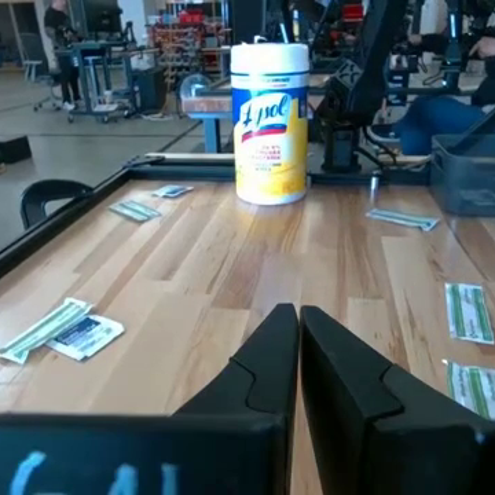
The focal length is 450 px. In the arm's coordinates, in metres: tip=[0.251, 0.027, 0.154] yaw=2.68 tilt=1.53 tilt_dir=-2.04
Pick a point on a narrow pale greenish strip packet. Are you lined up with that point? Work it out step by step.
Narrow pale greenish strip packet: at (477, 387)
Going straight down, the gripper lands: below the image
Error right in the image ≈ 0.139 m
Error up in the image ≈ 0.162 m
Image right, in the arm's axes = (cos(yaw), sin(yaw)) = (cos(2.68), sin(2.68)) = (-0.895, 0.445)
Image up, in the arm's axes = (-sin(yaw), cos(yaw)) = (-0.445, -0.895)
Move = error right · image right + error up · image up = 0.139 · (-0.895, 0.445) + 0.162 · (-0.445, -0.895) = (-0.196, -0.083) m
Goal = tip + move = (0.251, 0.027) + (-0.196, -0.083) = (0.055, -0.056) m
Distance to move = √((-0.196)² + (-0.083)²) = 0.213 m
Lined up (within 0.02 m)? 0.213 ≥ 0.02, so no
